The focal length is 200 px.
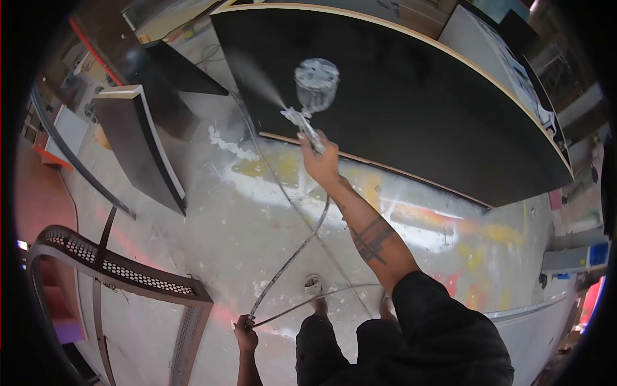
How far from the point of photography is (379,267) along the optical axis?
0.366 m

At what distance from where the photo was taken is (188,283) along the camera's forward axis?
95.2cm

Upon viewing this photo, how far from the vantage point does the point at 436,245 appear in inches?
45.81

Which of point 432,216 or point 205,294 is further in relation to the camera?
point 432,216

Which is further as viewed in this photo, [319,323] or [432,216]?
[432,216]

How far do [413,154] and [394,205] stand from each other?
45.28 inches

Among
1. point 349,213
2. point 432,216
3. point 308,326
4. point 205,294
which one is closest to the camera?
point 349,213

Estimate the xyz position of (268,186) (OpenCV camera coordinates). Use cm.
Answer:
(-30.5, -2.2, 122.3)

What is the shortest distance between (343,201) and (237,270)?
0.983 m

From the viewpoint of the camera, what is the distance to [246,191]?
1216 millimetres

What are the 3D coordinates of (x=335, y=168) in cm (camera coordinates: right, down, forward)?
(4.0, -4.6, 42.4)

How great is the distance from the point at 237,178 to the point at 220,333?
1.077m

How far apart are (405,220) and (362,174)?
418mm

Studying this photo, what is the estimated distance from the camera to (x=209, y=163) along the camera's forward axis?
1263 mm

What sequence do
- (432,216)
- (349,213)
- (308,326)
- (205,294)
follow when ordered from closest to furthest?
1. (349,213)
2. (308,326)
3. (205,294)
4. (432,216)

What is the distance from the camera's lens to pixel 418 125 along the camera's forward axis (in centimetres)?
192.7

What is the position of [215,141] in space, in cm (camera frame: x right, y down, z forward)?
(-73.9, -36.1, 128.6)

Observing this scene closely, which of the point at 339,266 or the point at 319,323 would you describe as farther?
the point at 339,266

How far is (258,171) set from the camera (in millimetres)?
1247

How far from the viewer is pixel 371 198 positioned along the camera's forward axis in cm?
123.8

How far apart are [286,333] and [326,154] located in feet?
3.765

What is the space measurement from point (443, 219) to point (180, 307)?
1988 mm

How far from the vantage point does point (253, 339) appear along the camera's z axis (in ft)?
1.486
